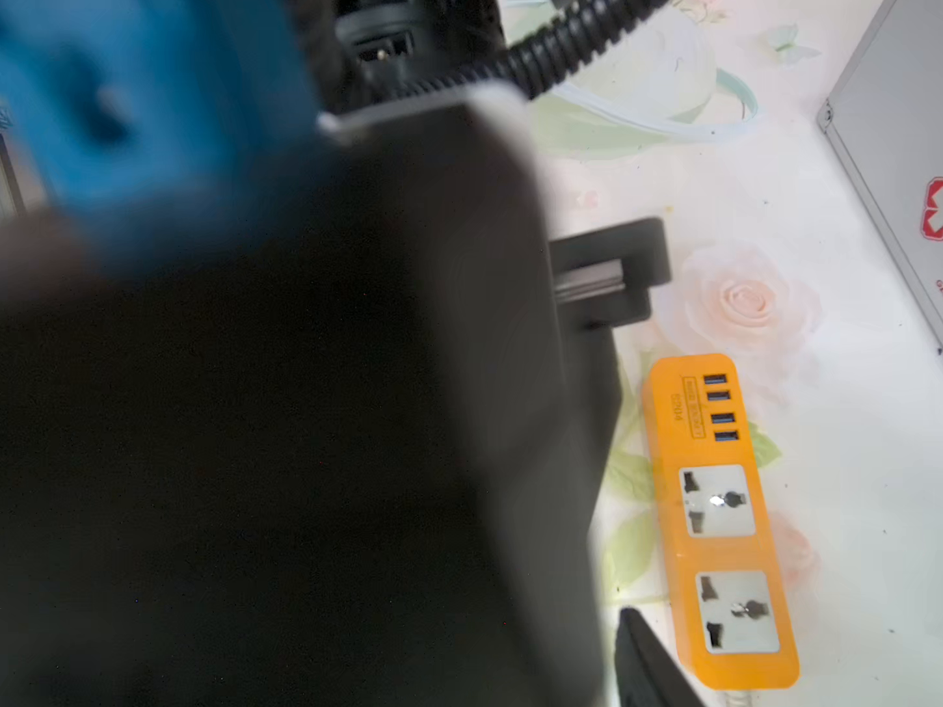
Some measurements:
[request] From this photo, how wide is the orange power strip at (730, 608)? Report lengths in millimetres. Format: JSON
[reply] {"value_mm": 54}
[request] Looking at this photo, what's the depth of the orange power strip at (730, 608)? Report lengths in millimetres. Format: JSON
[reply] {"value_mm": 213}
